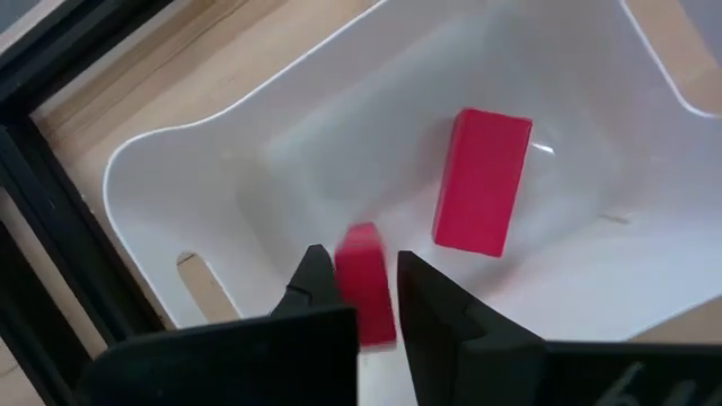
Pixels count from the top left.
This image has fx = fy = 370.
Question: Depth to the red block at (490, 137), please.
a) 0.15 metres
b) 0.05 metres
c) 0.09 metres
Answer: a

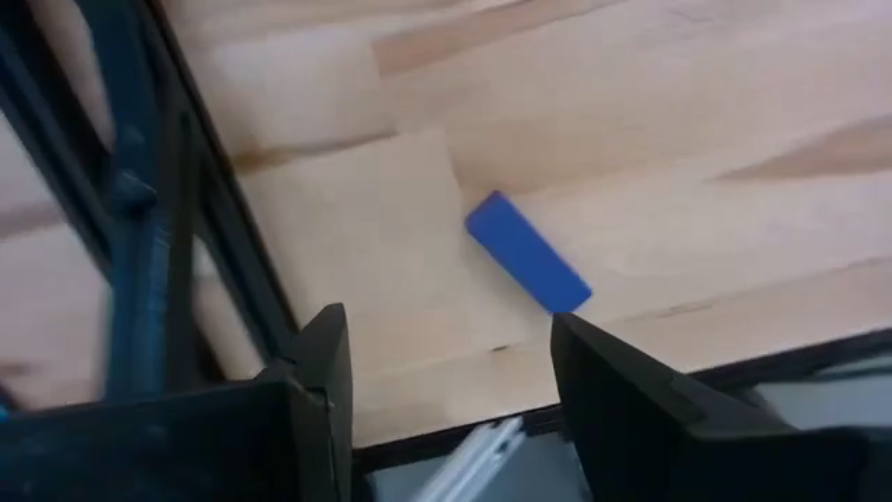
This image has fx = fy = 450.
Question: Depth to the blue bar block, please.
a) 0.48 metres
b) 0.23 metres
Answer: b

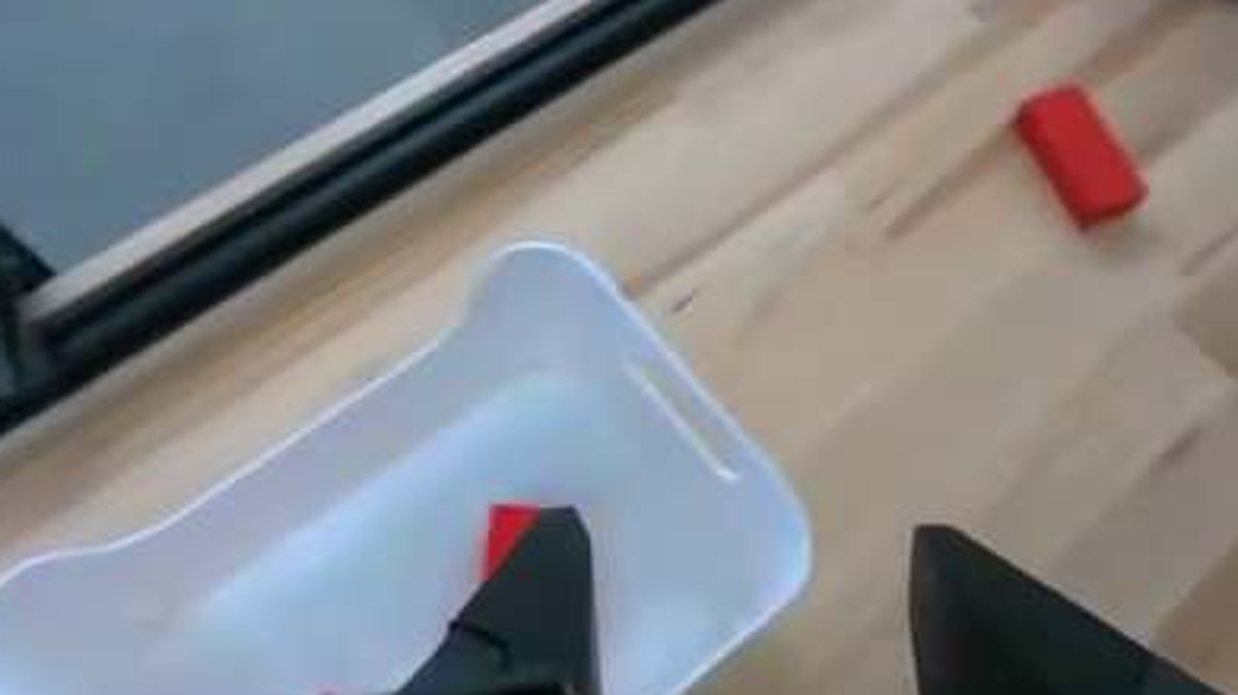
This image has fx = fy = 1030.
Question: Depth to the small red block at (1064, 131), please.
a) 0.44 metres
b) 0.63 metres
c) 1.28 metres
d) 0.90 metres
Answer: a

